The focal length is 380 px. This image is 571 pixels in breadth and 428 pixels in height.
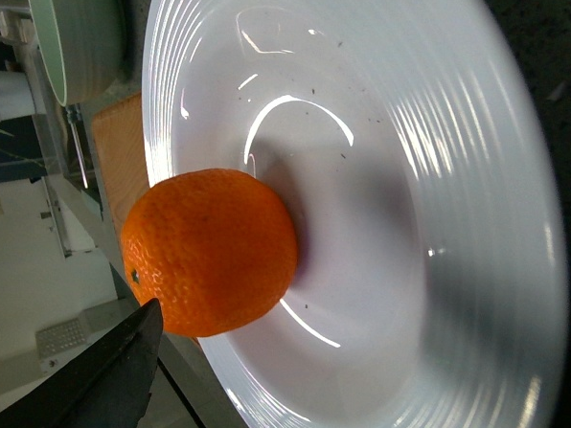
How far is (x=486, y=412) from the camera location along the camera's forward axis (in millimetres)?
82

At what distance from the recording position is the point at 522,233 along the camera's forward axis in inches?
2.58

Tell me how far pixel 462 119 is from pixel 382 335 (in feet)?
0.29

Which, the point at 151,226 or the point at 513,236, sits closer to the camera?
the point at 513,236

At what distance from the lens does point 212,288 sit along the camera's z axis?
0.14 meters

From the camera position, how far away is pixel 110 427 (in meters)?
0.07

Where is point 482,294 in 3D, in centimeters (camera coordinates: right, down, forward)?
(4.0, 1.6, 7.7)

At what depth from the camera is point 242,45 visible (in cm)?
14.8

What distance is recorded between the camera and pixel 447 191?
0.254 feet

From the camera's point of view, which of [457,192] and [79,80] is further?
[79,80]

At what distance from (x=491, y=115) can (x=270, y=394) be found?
15.5cm

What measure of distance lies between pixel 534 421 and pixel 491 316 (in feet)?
0.08

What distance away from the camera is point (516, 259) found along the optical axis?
0.223ft

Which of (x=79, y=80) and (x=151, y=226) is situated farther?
(x=79, y=80)

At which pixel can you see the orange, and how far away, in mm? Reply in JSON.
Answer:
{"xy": [213, 252], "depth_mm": 139}

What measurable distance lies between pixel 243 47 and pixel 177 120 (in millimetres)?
63

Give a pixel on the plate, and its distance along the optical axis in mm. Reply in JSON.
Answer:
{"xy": [432, 229], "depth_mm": 84}

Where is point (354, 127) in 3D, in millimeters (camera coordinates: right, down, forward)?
(23, -28, 125)

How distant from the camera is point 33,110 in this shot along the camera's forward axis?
4.136ft
